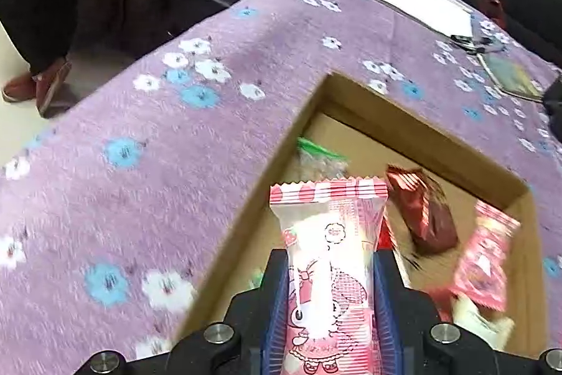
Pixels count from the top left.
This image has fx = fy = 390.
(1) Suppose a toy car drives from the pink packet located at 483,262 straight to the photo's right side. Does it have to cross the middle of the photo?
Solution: no
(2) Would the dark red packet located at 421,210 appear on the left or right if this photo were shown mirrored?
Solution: left
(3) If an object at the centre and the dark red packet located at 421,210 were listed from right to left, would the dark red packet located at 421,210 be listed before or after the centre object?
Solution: before
